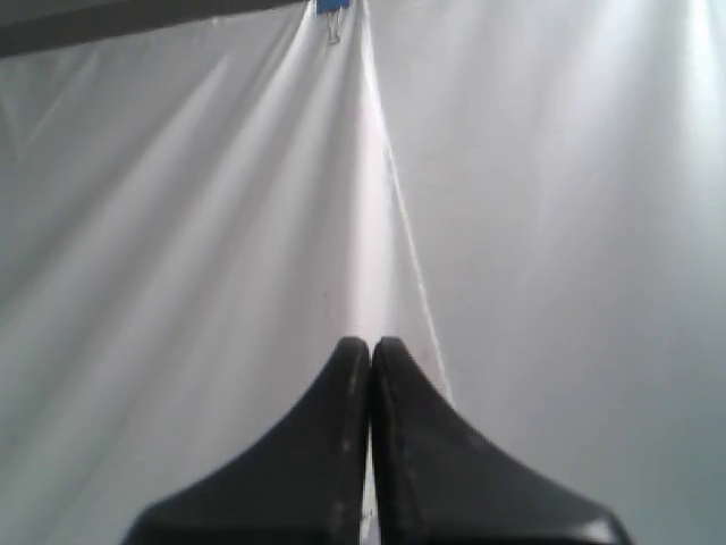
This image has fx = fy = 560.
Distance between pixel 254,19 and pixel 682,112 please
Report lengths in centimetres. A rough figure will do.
63

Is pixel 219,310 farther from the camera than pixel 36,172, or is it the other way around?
pixel 36,172

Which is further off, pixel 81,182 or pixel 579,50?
pixel 81,182

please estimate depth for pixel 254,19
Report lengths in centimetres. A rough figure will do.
89

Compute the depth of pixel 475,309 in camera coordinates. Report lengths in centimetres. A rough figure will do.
70

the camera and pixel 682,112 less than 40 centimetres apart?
No

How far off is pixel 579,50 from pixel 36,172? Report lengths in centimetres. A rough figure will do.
85

